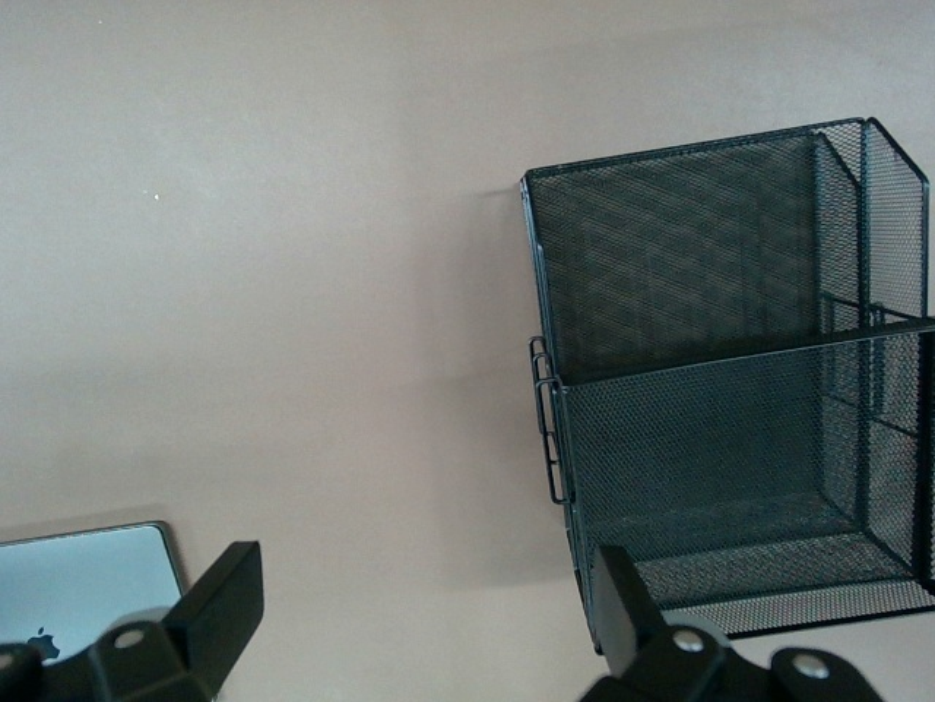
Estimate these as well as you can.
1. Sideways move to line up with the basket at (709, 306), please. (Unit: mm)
220 mm to the right
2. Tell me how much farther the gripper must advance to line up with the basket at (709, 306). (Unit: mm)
331 mm
